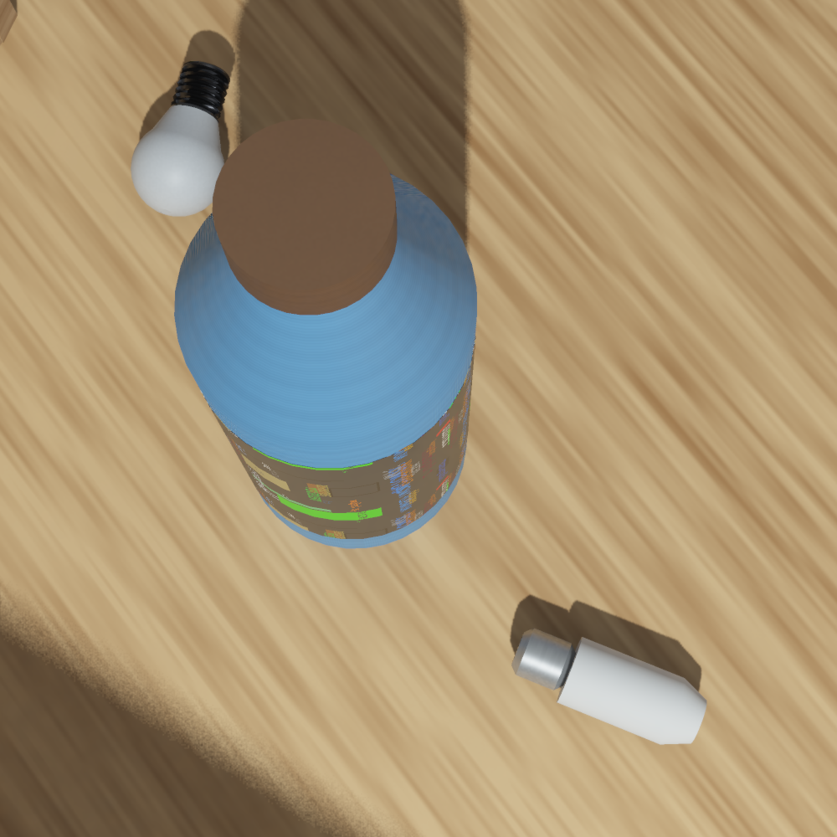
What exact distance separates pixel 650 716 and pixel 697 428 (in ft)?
0.263

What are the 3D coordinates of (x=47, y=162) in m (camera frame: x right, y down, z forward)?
(-0.105, -0.072, 0.432)

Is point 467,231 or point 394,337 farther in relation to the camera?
point 467,231

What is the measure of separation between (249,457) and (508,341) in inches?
4.42

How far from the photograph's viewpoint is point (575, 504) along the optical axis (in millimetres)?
407

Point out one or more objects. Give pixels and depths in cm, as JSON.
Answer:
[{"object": "bulb", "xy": [184, 145], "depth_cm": 40.7}]

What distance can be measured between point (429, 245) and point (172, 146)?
5.69 inches

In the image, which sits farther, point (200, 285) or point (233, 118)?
point (233, 118)

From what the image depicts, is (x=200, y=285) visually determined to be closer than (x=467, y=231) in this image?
Yes

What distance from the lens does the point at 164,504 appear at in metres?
0.408

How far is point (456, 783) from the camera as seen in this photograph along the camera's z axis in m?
0.389

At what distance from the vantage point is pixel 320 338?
0.269m

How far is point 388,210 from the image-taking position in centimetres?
25.0

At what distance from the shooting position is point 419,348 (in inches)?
11.16

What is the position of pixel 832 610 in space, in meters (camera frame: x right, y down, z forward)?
(0.108, 0.050, 0.399)

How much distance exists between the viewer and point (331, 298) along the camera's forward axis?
0.253 meters

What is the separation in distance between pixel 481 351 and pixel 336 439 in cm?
13.3

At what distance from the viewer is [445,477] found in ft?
1.227
